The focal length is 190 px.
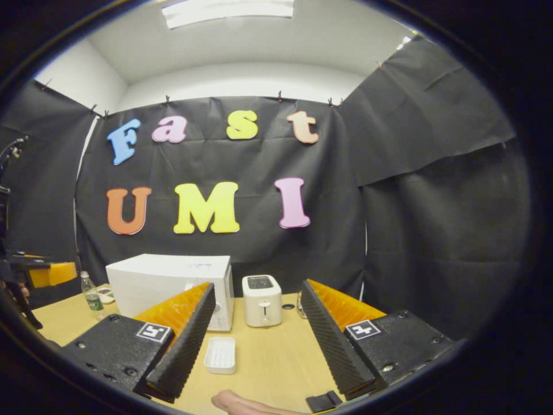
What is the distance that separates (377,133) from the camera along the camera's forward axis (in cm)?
82.4

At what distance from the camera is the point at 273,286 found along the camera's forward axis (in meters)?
0.572

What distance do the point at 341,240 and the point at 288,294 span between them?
17.27 inches

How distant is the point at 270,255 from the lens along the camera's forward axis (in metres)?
0.927

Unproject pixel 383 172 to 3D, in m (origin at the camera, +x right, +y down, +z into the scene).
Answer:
(0.561, -0.205, 0.814)

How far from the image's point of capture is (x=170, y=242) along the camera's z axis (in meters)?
0.847

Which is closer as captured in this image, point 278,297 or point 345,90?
point 278,297

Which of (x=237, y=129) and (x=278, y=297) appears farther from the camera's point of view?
(x=237, y=129)

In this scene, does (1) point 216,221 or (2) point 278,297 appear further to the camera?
(1) point 216,221

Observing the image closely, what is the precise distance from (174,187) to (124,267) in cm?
60.6

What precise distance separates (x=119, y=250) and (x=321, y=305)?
109.1 centimetres

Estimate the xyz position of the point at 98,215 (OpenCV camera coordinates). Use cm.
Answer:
(-99.5, 4.6, 66.5)

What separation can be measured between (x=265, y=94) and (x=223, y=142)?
61.6 centimetres

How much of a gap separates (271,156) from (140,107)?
104.5 cm

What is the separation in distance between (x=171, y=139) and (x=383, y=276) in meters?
1.493

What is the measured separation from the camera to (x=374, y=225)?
0.896 meters

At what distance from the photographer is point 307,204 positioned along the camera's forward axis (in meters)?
0.997

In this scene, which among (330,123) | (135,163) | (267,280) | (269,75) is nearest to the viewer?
(267,280)

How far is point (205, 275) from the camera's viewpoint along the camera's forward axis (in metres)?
0.466

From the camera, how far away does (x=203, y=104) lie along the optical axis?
101.2cm

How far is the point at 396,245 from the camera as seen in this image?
72.8cm

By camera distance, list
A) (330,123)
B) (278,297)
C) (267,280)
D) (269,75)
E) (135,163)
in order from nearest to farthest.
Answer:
(278,297)
(267,280)
(135,163)
(330,123)
(269,75)

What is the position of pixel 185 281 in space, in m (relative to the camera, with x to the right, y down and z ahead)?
(-0.257, 0.245, 0.442)
